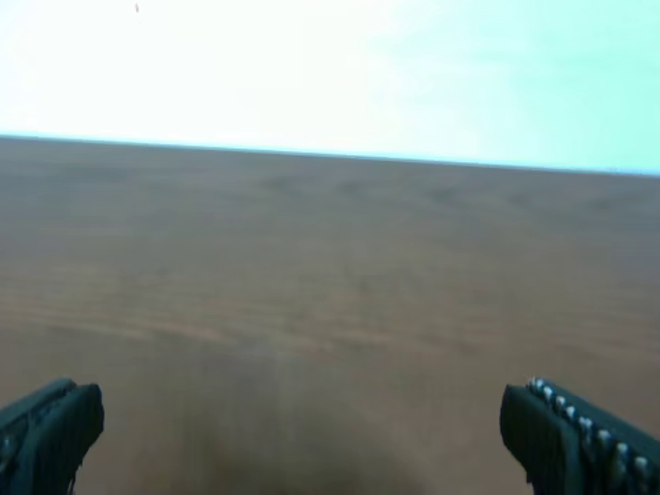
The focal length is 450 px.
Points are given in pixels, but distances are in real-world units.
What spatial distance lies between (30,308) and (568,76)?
62.8cm

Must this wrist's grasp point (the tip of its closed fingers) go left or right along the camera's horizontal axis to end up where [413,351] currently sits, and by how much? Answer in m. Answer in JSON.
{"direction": "right", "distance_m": 0.066}

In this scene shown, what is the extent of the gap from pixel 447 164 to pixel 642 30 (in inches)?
10.34

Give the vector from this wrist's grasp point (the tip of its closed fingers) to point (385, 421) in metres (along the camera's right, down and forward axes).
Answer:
(0.040, 0.073, 0.182)

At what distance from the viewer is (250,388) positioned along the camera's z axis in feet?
0.938

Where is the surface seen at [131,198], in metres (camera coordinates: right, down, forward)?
(-0.213, -0.052, 0.467)

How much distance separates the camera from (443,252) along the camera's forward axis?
0.438 meters

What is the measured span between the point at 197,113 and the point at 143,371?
0.384m

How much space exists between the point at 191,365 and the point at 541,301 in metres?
0.291

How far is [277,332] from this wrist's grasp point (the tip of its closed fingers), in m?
0.238

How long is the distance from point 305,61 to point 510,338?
15.38 inches

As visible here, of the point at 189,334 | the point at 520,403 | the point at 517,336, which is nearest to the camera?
the point at 520,403

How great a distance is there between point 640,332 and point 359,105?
0.385m

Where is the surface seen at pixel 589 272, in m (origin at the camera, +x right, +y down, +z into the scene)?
(0.244, 0.024, 0.433)

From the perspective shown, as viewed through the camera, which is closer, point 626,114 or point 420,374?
point 420,374

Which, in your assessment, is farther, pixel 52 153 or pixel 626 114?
pixel 626 114

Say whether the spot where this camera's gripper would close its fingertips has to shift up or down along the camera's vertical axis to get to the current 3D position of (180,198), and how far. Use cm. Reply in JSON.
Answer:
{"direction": "up", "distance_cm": 8.7}

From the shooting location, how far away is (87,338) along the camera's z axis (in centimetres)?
30.3

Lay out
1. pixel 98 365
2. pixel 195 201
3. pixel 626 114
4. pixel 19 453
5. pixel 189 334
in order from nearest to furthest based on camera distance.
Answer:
pixel 19 453, pixel 98 365, pixel 189 334, pixel 195 201, pixel 626 114

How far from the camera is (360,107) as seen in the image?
57.4 centimetres

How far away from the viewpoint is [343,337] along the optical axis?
332mm

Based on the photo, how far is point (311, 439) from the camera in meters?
0.261

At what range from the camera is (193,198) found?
1.572ft

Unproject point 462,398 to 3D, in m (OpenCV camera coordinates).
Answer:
(0.087, 0.099, 0.297)

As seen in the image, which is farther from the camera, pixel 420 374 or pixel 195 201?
pixel 195 201

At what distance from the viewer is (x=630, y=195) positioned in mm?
586

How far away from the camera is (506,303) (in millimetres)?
384
